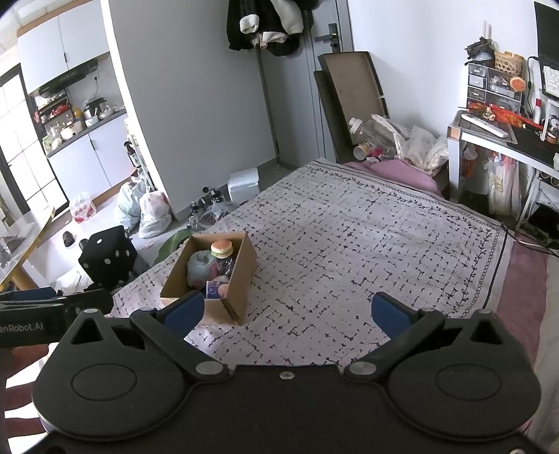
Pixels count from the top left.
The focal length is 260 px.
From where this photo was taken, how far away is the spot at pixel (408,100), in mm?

1003mm

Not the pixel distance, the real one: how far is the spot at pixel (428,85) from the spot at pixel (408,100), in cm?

13.5cm

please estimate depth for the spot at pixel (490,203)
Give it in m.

0.792m

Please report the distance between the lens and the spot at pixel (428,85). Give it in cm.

88.2cm

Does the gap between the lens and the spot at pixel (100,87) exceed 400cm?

No

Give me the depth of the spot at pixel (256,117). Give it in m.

1.725m

